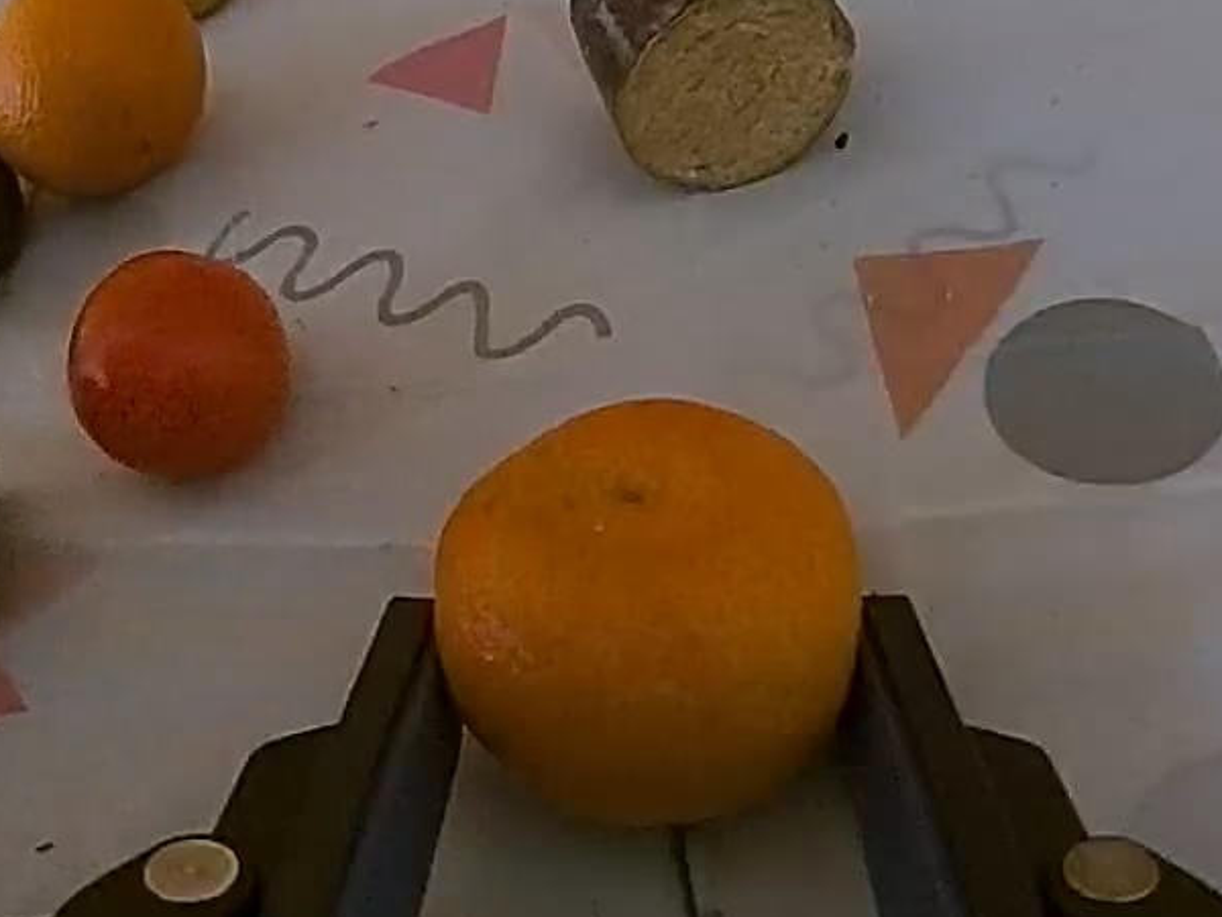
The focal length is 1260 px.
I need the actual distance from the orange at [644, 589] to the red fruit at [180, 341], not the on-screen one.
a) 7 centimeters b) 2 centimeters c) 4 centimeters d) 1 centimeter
a)
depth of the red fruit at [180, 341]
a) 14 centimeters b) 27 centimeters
a)
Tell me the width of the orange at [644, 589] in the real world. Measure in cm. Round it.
4 centimeters
